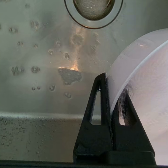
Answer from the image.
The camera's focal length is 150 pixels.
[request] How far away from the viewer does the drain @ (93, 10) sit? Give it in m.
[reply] 0.288 m
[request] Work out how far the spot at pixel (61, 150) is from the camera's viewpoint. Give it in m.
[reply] 0.291 m
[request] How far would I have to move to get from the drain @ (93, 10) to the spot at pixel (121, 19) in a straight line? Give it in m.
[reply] 0.061 m
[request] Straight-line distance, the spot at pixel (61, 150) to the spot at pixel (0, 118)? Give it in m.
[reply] 0.144 m
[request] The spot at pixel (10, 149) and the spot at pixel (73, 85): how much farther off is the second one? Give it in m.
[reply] 0.072 m
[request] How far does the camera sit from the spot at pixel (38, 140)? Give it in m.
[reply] 0.295 m
